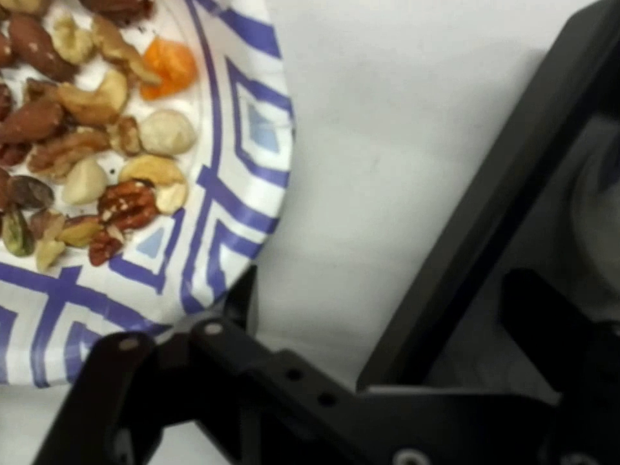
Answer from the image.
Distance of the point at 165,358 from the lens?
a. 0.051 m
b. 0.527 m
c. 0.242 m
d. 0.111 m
d
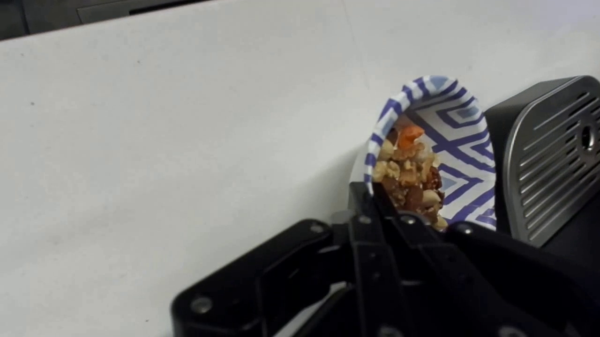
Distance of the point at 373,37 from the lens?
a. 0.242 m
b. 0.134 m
a
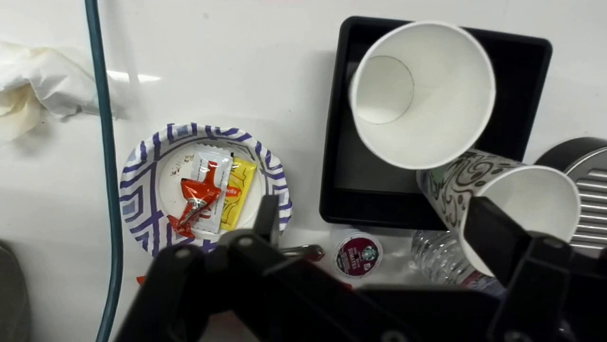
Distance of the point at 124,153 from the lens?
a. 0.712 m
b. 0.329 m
b
